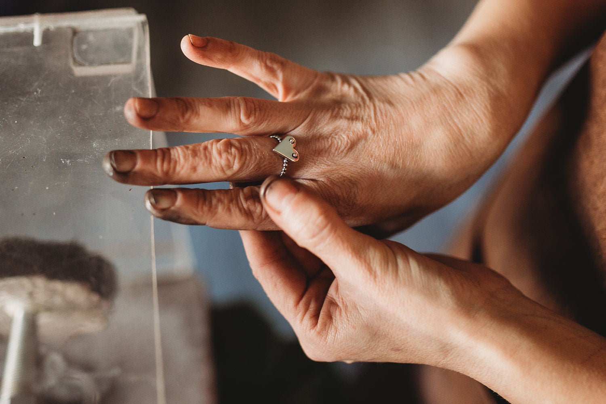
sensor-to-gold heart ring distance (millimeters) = 272
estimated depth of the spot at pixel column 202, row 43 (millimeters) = 269
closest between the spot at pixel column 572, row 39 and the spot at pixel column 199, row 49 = spot at pixel column 199, row 49
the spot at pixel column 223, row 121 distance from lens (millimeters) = 264
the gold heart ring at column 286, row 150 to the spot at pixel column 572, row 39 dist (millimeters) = 191
